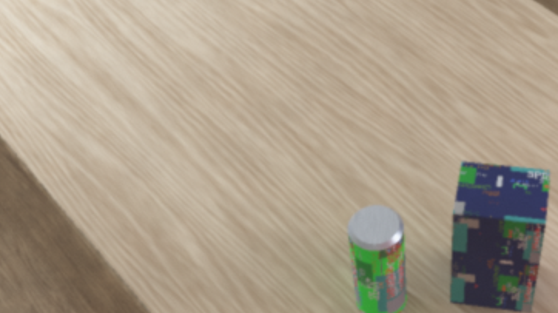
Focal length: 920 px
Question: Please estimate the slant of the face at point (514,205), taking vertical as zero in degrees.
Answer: 90

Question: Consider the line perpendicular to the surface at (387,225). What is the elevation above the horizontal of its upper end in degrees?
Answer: 90

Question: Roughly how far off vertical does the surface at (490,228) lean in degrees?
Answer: 0

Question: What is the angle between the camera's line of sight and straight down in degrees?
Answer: 42

